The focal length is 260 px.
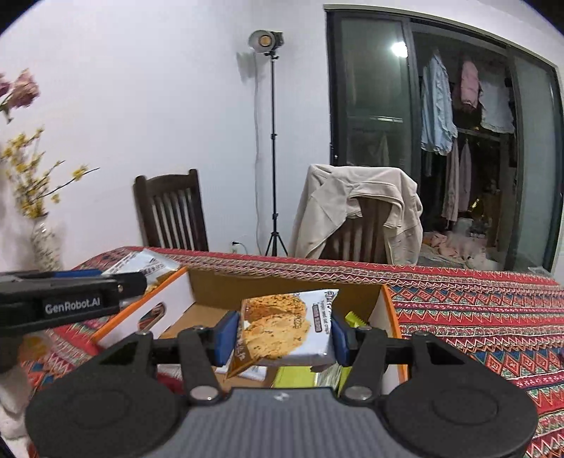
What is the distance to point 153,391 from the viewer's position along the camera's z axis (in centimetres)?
5.1

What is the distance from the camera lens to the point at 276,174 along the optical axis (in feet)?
5.78

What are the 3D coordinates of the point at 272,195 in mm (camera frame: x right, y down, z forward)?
(-71, -414, 1807)

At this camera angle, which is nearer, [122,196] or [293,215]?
[122,196]

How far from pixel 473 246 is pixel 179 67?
11.390 feet

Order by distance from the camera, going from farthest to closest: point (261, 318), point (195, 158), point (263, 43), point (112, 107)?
point (263, 43)
point (195, 158)
point (112, 107)
point (261, 318)

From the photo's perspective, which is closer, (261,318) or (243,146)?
(261,318)

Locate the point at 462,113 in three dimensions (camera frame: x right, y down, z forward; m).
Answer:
(1.917, -1.494, 2.000)

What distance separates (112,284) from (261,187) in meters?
1.73

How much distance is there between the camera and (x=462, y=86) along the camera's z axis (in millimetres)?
1644

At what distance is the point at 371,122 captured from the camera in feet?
5.67

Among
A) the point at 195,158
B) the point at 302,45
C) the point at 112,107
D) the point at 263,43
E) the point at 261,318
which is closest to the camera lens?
the point at 261,318

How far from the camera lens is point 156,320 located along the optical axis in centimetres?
34.7

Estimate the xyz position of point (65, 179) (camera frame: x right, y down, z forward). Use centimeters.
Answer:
(-60.9, -21.0, 52.2)

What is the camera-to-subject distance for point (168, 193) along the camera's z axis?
97.3 cm

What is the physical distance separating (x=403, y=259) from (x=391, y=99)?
133.9cm

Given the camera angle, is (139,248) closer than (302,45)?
Yes

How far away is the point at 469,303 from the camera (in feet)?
1.35

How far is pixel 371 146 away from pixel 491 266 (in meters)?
1.74

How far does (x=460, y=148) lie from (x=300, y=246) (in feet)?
8.70

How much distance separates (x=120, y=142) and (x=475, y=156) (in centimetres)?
360.4

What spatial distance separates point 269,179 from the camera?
176.6 centimetres

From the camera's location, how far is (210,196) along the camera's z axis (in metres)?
1.32
